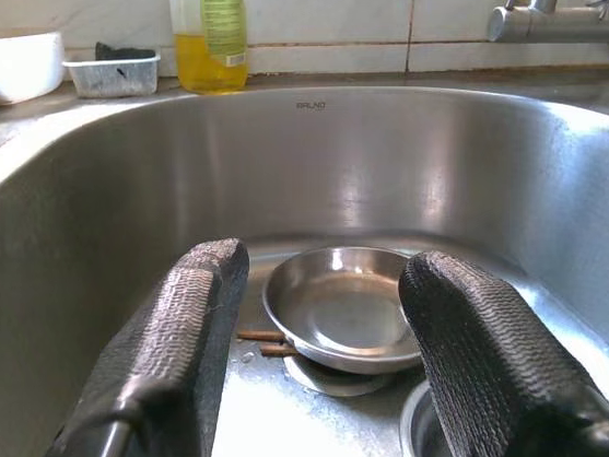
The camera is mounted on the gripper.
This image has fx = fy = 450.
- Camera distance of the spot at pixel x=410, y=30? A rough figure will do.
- 19 inches from the camera.
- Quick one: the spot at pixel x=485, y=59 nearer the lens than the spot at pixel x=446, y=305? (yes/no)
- no
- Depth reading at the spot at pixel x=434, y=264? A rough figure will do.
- About 4 inches from the camera.
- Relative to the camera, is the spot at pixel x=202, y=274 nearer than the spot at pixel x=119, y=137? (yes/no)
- yes
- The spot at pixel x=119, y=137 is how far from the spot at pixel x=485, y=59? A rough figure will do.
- I get 16 inches.
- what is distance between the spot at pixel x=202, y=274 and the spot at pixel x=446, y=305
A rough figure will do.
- Roughly 2 inches.
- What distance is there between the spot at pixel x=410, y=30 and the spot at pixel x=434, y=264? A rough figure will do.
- Around 18 inches.
